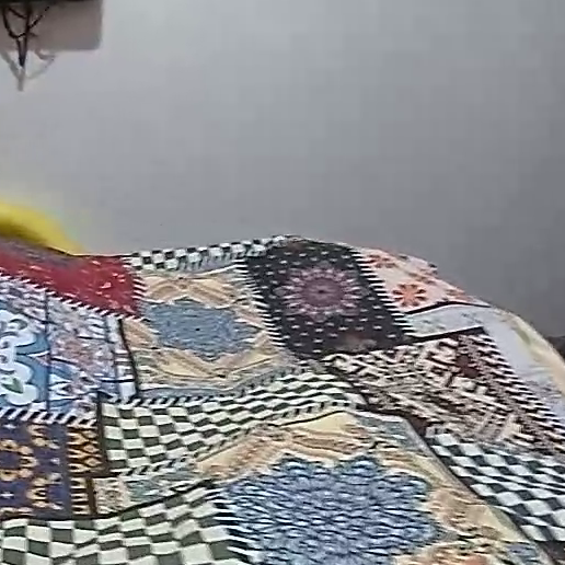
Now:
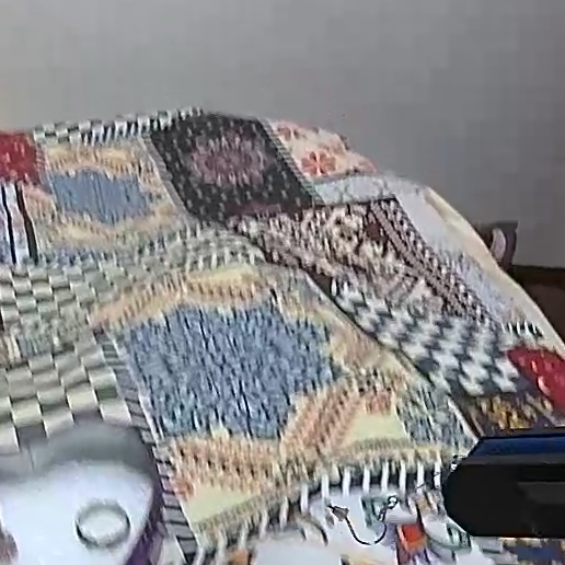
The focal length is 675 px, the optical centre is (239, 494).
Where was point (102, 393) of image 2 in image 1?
[214, 547]
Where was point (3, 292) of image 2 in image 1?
[111, 432]
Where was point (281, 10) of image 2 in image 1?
[362, 126]
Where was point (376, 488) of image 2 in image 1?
out of view
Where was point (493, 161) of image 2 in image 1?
out of view
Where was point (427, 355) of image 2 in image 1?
[520, 502]
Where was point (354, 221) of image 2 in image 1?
[445, 355]
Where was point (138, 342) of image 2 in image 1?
[247, 494]
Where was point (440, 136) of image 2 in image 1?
[519, 247]
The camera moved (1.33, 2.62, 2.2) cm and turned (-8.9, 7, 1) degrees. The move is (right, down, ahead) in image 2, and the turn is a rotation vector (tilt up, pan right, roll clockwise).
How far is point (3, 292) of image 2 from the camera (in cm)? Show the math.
Match in image 1: (111, 432)
Lens distortion: too large to triangulate
Depth ≈ 47.8 cm
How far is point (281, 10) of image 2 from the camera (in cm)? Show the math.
Match in image 1: (362, 126)
Lens distortion: too large to triangulate
Depth ≈ 119.6 cm
